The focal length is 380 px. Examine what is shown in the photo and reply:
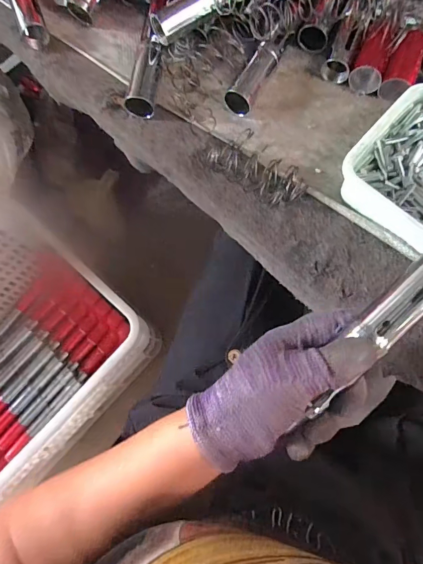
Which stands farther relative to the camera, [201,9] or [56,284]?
[56,284]

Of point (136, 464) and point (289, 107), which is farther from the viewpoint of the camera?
point (289, 107)

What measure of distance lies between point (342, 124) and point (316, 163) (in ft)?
0.173

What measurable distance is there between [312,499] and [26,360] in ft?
2.359

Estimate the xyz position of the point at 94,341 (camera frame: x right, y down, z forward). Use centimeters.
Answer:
(-26.6, 13.4, 85.6)

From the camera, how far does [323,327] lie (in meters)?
0.254

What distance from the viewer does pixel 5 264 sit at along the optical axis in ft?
2.576

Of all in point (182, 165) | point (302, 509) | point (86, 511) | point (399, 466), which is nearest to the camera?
point (86, 511)

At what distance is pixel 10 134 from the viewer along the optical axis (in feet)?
1.937

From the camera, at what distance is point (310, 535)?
281mm

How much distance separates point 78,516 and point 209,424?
11.2cm

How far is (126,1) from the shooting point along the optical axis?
1.323ft

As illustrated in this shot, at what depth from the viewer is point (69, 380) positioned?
2.673 ft

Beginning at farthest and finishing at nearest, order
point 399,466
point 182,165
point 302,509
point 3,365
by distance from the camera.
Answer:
point 3,365, point 399,466, point 182,165, point 302,509

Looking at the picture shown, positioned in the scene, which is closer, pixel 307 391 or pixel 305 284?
pixel 307 391

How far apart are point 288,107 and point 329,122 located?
0.143ft

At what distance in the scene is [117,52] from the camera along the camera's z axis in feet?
1.287

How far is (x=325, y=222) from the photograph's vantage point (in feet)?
1.125

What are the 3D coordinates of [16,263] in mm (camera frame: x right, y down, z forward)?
(-419, -39, 811)

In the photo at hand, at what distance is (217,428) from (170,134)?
27.5 cm

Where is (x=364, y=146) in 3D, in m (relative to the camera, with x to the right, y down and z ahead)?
(0.128, -0.114, 0.316)

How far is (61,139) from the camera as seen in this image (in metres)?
0.878

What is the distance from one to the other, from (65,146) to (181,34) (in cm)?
60.6
